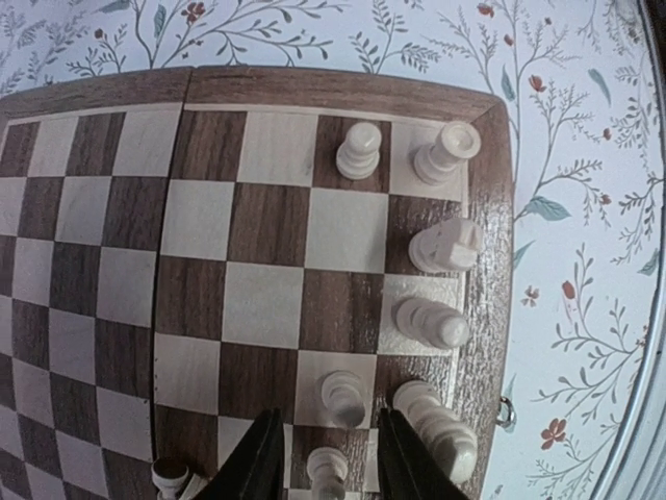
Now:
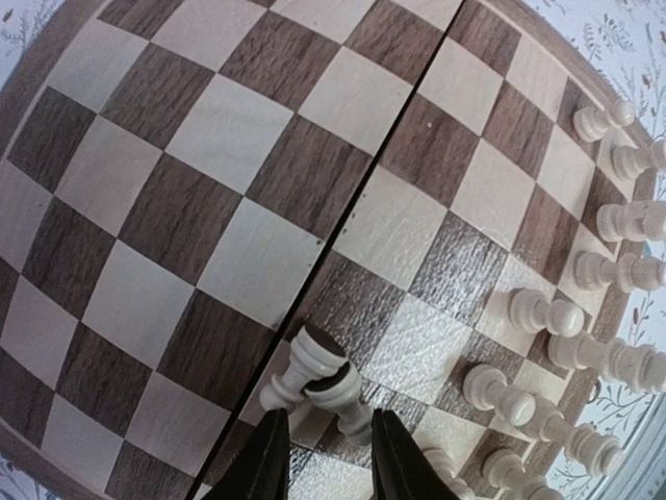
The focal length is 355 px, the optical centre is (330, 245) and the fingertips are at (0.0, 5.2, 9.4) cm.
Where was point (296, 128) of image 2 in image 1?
[100, 328]
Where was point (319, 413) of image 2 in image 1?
out of view
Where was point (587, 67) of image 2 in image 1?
[348, 81]
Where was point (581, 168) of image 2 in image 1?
[365, 214]
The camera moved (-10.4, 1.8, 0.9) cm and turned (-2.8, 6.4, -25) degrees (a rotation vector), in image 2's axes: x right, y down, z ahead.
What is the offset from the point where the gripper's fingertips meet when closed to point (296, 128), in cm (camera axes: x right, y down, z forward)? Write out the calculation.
Same point in image 1: (100, 328)
Lens distortion: too large to triangulate
Depth ≈ 10.5 cm
Right of the camera ≈ -1.1 cm
Down from the camera ≈ -3.6 cm
From the fingertips = (right, down, depth) - fingertips = (-1.1, -3.6, 10.5) - (0.0, 5.2, 9.4) = (-1.1, -8.8, 1.1) cm
Would closing now pinch that exact spot? no
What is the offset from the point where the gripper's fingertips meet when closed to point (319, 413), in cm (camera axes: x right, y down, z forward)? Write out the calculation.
Same point in image 1: out of view, so can't triangulate
Depth ≈ 10.5 cm
Right of the camera ≈ -0.3 cm
Down from the camera ≈ 5.4 cm
From the fingertips = (right, down, depth) - fingertips = (-0.3, 5.4, 10.5) - (0.0, 5.2, 9.4) = (-0.3, 0.2, 1.1) cm
Would closing now pinch that exact spot? maybe
